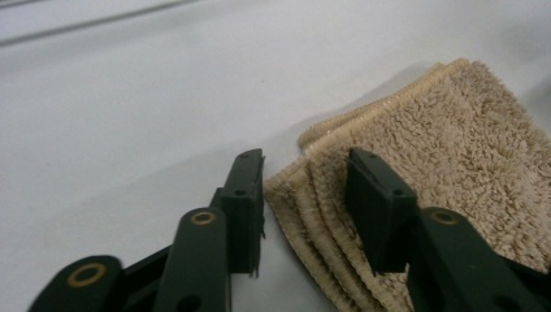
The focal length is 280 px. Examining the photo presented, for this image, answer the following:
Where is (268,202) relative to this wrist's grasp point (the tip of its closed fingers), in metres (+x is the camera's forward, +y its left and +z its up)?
(-0.003, 0.013, -0.011)

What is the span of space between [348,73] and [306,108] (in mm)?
36

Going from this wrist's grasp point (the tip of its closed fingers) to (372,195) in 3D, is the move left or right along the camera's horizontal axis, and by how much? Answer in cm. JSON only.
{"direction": "right", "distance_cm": 1.7}

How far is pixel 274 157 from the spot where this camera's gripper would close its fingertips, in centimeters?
1.5

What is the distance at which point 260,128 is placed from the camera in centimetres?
12.6

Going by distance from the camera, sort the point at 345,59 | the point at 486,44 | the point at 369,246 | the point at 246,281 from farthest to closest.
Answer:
the point at 486,44, the point at 345,59, the point at 246,281, the point at 369,246

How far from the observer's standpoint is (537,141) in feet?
0.440

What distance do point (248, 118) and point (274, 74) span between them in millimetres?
29

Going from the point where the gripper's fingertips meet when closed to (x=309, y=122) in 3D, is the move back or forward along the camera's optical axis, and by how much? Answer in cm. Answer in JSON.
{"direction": "forward", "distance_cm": 2.0}

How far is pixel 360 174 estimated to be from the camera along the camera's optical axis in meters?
0.085

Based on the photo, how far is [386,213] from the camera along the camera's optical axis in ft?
0.232

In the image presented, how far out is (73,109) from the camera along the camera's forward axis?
0.361 feet

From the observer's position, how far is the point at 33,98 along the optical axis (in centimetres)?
10.8

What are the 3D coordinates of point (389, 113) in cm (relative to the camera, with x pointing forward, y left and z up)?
(11.5, -4.6, 1.7)

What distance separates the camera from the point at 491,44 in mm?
193

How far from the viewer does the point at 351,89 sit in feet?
0.485

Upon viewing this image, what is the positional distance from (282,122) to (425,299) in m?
0.088

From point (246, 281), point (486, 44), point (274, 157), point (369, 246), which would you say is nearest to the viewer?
point (369, 246)

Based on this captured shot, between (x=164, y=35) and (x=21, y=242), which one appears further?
(x=164, y=35)

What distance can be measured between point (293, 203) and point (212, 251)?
0.054 metres

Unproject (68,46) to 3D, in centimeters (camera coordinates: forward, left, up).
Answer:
(12.0, 8.9, 4.7)

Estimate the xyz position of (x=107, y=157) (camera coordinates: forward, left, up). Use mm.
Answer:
(106, 64, -1)

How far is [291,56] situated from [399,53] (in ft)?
0.228

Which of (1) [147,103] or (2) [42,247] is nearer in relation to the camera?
(2) [42,247]

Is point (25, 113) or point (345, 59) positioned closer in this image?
point (25, 113)

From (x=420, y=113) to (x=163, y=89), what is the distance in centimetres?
11.2

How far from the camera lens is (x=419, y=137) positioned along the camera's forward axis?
4.50 inches
